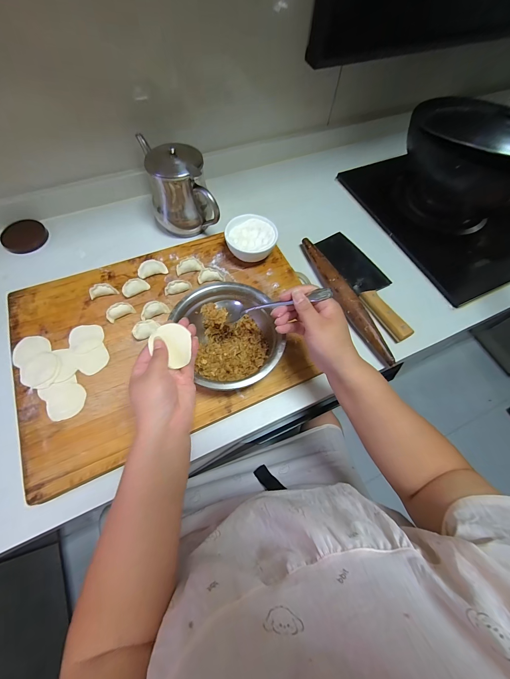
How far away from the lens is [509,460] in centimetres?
126.2

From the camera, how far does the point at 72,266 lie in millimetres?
561

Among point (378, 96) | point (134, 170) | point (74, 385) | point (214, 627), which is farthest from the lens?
point (378, 96)

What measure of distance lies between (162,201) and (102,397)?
1.246 ft

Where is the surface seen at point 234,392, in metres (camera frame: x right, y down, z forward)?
(-0.032, 0.082, 0.429)

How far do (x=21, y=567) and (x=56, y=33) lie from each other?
119.0 centimetres

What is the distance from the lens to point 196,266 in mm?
522

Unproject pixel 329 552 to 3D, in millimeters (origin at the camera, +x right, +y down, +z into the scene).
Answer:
(69, 197, 256)

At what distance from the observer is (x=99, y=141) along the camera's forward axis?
54.8 cm

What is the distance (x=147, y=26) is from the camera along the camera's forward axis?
506 millimetres

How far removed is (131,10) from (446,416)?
1.83 meters

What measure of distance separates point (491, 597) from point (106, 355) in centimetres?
49.7

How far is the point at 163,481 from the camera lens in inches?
10.98

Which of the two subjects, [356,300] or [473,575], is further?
[356,300]

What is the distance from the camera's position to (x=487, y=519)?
250 millimetres

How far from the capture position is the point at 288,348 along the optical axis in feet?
1.50

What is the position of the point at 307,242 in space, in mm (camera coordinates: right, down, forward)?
(111, -204, 583)

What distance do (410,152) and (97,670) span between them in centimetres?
87.0

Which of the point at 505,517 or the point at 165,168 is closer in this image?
the point at 505,517

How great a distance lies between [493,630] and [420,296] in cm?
53.5

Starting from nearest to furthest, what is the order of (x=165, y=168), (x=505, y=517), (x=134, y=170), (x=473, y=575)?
(x=473, y=575) < (x=505, y=517) < (x=165, y=168) < (x=134, y=170)

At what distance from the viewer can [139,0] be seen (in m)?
0.48
